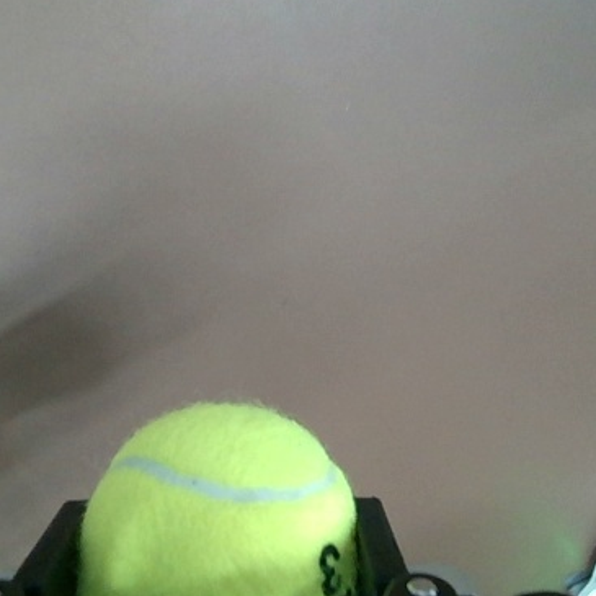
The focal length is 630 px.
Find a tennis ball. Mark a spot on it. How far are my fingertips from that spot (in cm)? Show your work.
Where the fingertips would meet: pixel (221, 523), depth ≈ 16.4 cm
Tennis ball: pixel (221, 555), depth ≈ 12.5 cm
Ahead = object depth − fingertip depth = 12.5 − 16.4 = -3.9 cm
Right of the fingertips ≈ 0.2 cm
Down from the fingertips ≈ -0.8 cm
Distance = √(ahead² + right² + down²) = √((-3.9)² + 0.2² + (-0.8)²) = 4.0 cm
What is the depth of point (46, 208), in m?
0.45
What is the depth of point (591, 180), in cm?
48.2
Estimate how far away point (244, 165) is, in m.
0.46
